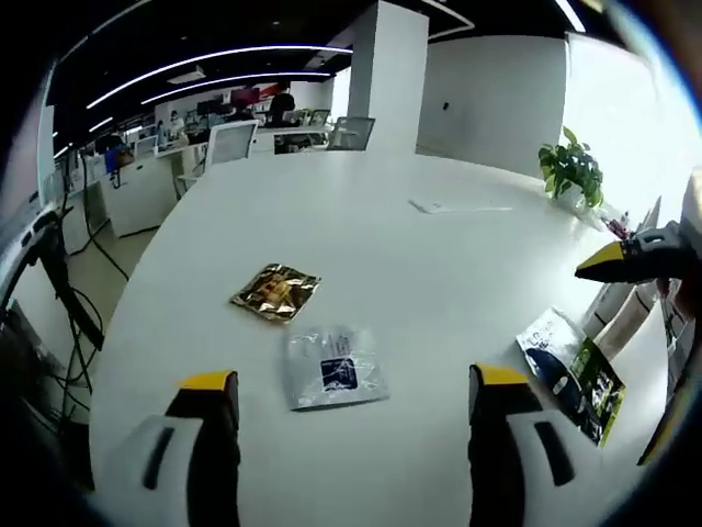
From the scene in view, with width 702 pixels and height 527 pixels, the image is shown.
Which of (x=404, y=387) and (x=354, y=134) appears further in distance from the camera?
(x=354, y=134)

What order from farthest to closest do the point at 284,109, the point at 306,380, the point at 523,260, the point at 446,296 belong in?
the point at 284,109, the point at 523,260, the point at 446,296, the point at 306,380

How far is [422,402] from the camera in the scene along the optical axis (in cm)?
12.4

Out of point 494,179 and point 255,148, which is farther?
point 255,148

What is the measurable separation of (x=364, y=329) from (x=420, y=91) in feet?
9.972

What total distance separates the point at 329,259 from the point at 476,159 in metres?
2.973

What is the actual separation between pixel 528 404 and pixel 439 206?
385 mm

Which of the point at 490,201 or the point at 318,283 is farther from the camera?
the point at 490,201

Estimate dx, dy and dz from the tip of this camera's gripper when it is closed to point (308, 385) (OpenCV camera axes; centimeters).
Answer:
(-2.7, 2.7, 0.6)

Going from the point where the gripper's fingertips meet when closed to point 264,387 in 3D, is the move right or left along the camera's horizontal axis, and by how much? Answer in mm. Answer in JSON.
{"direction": "left", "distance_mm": 55}

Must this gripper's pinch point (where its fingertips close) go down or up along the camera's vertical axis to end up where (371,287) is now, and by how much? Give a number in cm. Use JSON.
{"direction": "up", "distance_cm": 2.9}

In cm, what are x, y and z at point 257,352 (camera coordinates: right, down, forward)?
(-7.0, 6.3, 14.5)

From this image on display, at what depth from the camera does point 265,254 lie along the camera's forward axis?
0.242 meters

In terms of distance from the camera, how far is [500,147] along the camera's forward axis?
205.7 centimetres

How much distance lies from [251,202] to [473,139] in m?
2.993

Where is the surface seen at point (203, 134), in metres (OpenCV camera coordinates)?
(-1.423, -1.208, 1.568)

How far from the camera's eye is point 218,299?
181 mm

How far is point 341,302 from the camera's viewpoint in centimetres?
19.3

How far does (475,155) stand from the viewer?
95.05 inches

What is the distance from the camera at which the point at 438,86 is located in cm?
251.1

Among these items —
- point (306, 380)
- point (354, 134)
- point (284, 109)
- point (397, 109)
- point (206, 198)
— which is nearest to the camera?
point (306, 380)

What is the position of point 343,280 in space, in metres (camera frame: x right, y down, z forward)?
(-0.011, 0.016, 0.215)

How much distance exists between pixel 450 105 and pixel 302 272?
3436mm

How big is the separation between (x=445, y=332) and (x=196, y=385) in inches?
6.81

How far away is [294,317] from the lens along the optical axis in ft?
0.572

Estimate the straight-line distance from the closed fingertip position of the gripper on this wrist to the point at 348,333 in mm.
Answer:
43

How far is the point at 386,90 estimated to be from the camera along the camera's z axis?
81.42 inches
